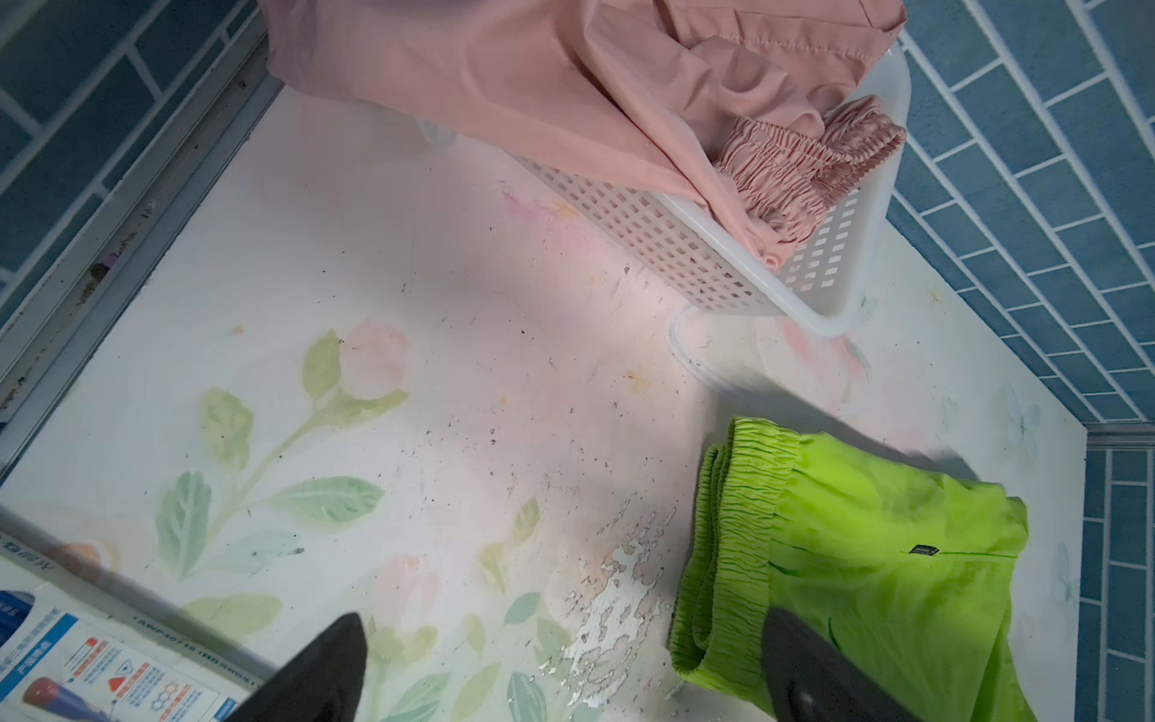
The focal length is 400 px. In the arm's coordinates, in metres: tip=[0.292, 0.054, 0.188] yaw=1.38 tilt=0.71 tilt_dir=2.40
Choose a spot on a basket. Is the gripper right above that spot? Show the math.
Basket: at (663, 229)
Where the gripper would land: (439, 514)
Offset right in the image ~ 0.125 m
Offset up in the image ~ 0.170 m
Image right, in the arm's axes = (cos(yaw), sin(yaw)) = (cos(1.38), sin(1.38)) = (0.190, 0.982)
Image up, in the arm's axes = (-sin(yaw), cos(yaw)) = (-0.982, 0.190)
Move = offset right * image right + offset up * image up = 0.125 * (0.190, 0.982) + 0.170 * (-0.982, 0.190) = (-0.143, 0.155) m
Target = tip + move = (0.292, 0.054) + (-0.143, 0.155) = (0.149, 0.209) m
Length of the move = sqrt((-0.143)**2 + 0.155**2) = 0.211 m
Lined up (within 0.02 m)? 0.211 >= 0.02, so no
